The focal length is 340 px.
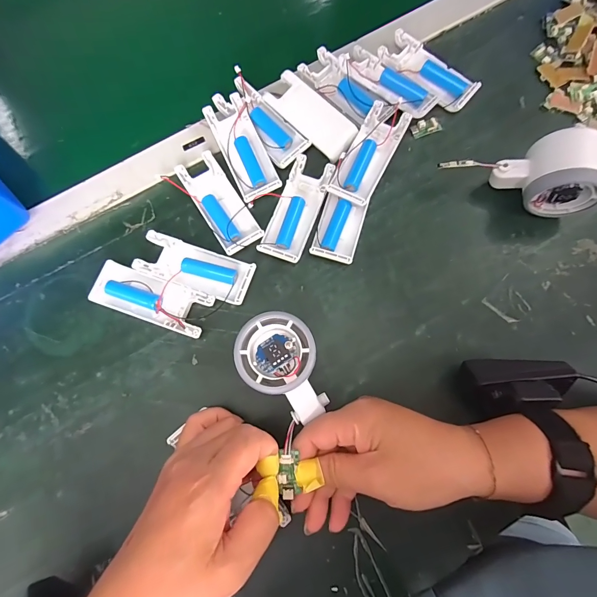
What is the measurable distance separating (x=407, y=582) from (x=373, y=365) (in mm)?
157

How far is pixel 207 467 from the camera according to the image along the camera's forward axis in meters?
0.205

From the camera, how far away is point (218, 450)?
0.710 feet

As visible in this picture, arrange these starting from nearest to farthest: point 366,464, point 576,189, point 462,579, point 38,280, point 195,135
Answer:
point 366,464 < point 462,579 < point 576,189 < point 38,280 < point 195,135

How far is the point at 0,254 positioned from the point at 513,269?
46.4 cm

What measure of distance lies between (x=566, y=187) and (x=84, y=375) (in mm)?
435

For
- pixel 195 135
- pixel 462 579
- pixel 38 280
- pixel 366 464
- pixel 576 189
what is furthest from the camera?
pixel 195 135

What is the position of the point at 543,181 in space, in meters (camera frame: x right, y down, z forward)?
(0.209, -0.099, 0.290)

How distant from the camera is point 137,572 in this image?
0.603ft

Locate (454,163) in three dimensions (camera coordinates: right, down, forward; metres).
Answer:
(0.140, -0.121, 0.304)

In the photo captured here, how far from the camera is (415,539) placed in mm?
255

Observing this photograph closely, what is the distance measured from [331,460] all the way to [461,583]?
0.455 ft

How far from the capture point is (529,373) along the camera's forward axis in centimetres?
25.3

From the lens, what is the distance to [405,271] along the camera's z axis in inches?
12.17

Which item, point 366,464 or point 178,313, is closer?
point 366,464

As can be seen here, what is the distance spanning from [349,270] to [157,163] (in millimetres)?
216

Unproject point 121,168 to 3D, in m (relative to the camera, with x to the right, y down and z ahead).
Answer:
(-0.174, -0.128, 0.333)

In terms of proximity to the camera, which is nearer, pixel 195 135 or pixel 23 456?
pixel 23 456

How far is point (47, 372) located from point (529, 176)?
1.479ft

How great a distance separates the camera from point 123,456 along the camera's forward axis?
275 millimetres

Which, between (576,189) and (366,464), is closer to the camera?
(366,464)

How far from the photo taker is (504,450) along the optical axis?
0.208m

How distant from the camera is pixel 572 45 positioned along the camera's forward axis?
0.354m
